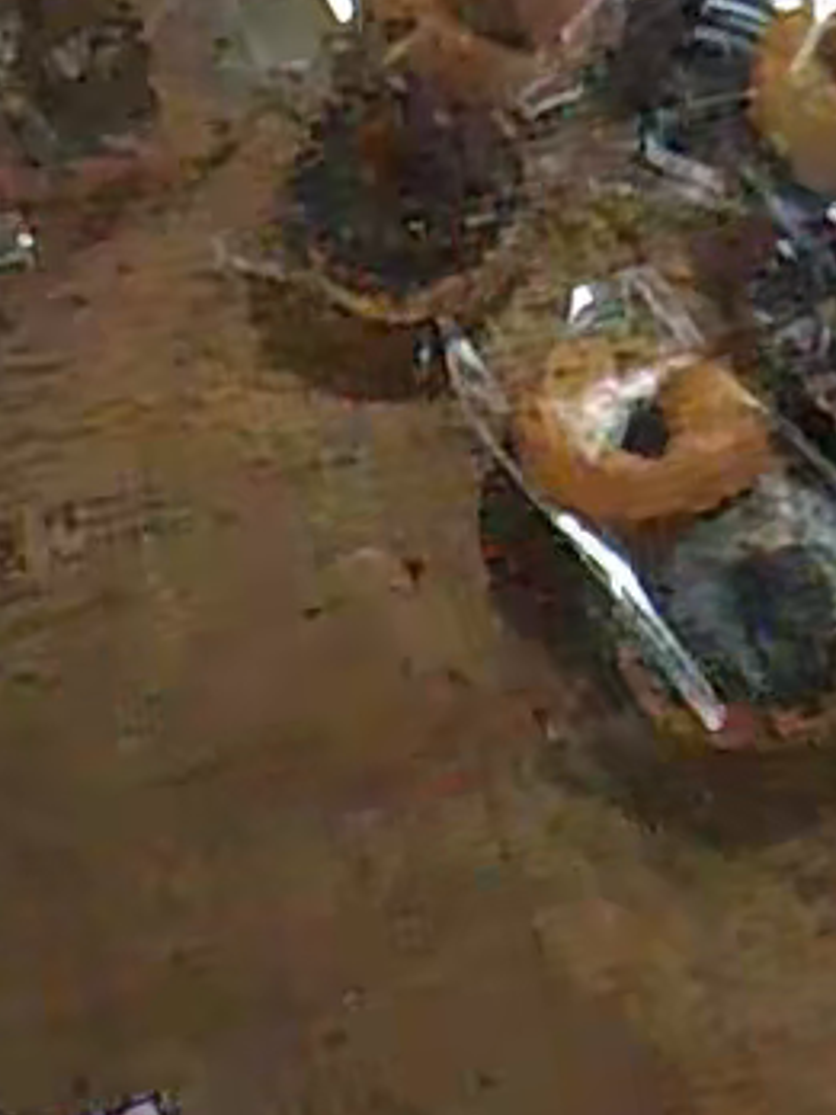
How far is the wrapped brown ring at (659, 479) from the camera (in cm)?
65.4
